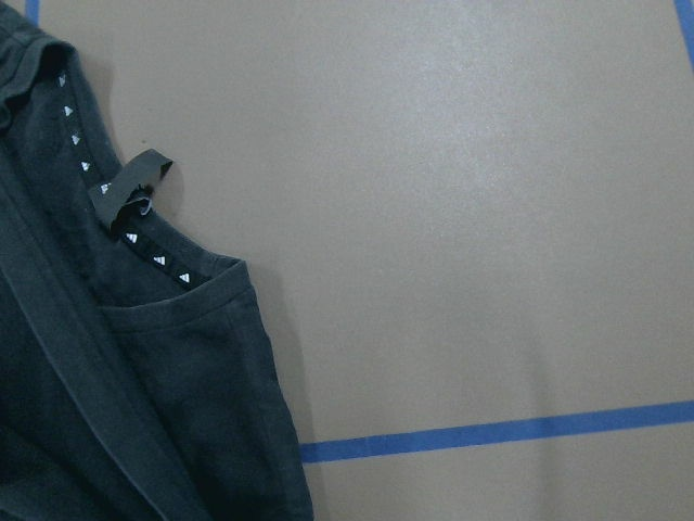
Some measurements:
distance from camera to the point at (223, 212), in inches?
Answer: approx. 11.3 in
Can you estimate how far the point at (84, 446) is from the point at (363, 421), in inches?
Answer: approx. 5.6 in
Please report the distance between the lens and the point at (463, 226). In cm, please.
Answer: approx. 27.4 cm
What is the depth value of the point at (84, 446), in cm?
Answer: approx. 25.3 cm
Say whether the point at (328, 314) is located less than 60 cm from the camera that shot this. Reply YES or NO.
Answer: YES
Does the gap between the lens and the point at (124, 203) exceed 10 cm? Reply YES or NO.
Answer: YES
